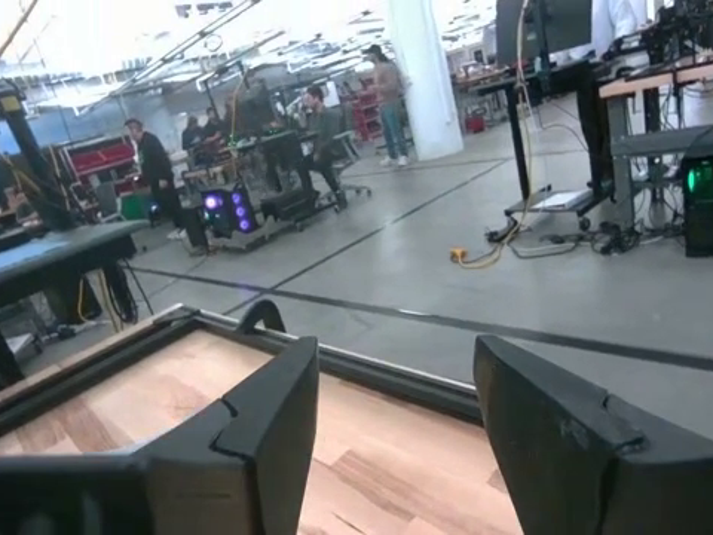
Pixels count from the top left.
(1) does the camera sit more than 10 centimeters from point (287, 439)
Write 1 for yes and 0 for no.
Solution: 0
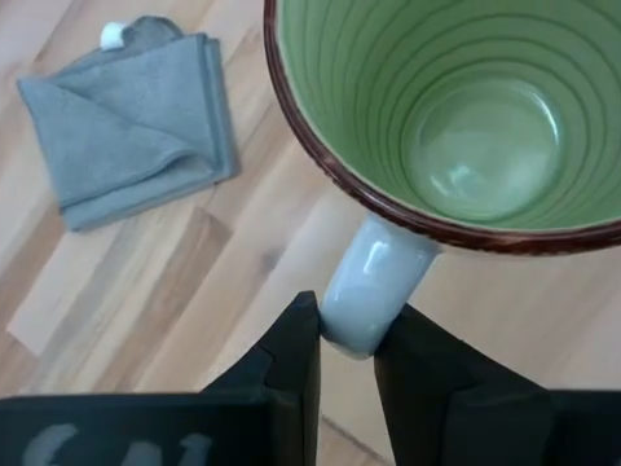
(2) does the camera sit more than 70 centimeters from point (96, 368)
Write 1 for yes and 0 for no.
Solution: 0
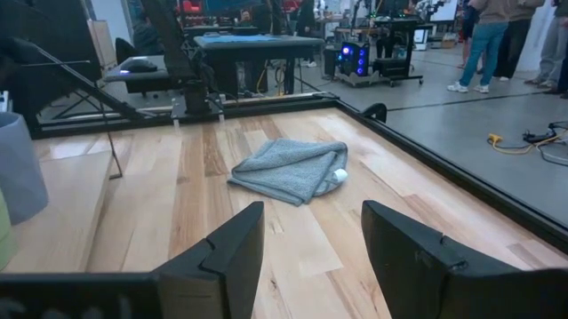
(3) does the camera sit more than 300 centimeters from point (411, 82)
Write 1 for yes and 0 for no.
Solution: 1
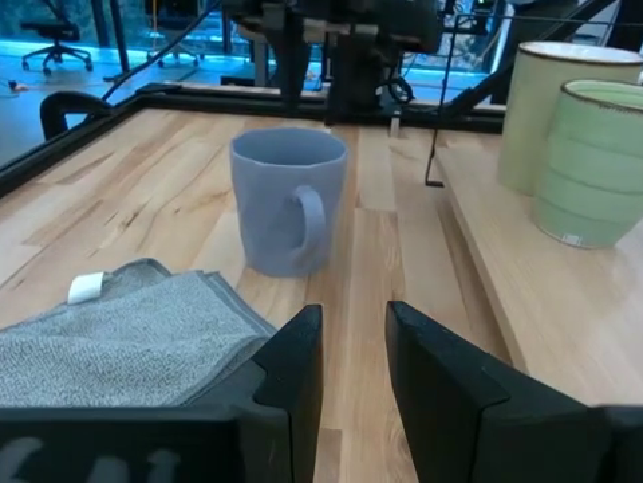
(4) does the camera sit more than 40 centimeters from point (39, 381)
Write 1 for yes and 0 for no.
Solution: 0
